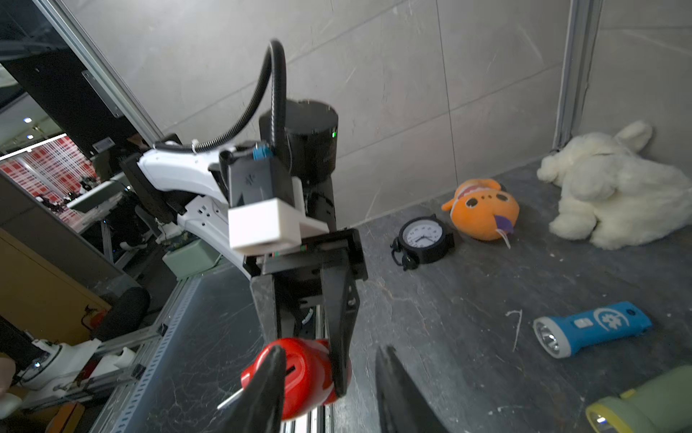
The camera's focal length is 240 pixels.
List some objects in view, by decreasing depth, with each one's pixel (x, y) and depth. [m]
1. black alarm clock: [423, 240]; 0.538 m
2. orange plush toy: [479, 208]; 0.465 m
3. blue flashlight: [561, 337]; 0.314 m

